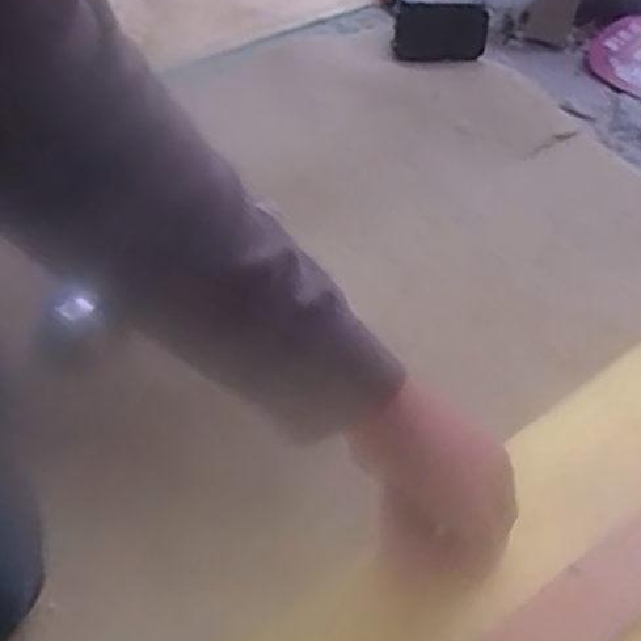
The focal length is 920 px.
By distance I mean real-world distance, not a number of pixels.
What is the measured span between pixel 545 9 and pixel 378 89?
327 mm

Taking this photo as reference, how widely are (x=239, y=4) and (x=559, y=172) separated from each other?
479 mm

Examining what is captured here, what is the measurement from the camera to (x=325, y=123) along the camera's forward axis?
1.038m

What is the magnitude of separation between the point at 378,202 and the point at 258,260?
1.742 ft

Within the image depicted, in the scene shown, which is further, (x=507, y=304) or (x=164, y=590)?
(x=507, y=304)

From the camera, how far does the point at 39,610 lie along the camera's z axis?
0.596 metres

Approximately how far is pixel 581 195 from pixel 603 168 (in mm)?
70

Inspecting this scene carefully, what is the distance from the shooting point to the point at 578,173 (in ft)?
3.345

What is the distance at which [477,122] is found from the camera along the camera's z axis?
3.496ft

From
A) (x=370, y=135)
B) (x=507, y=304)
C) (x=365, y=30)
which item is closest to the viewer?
(x=507, y=304)

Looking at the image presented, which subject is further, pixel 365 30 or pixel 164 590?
pixel 365 30

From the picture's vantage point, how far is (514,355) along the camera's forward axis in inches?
33.96

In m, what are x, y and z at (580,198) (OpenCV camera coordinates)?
(0.287, -0.134, 0.985)

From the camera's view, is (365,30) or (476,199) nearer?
(476,199)

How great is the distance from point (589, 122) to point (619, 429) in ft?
1.740

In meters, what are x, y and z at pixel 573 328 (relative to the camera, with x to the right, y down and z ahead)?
(0.250, 0.008, 0.879)

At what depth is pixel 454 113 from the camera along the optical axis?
3.524 ft

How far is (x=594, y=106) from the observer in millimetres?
1137

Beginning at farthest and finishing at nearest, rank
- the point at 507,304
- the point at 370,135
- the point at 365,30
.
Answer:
the point at 365,30, the point at 370,135, the point at 507,304

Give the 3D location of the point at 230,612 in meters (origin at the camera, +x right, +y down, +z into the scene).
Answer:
(-0.056, 0.188, 0.593)

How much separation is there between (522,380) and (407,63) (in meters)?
0.470

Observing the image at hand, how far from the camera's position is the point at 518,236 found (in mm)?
956

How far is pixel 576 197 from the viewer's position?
38.76 inches
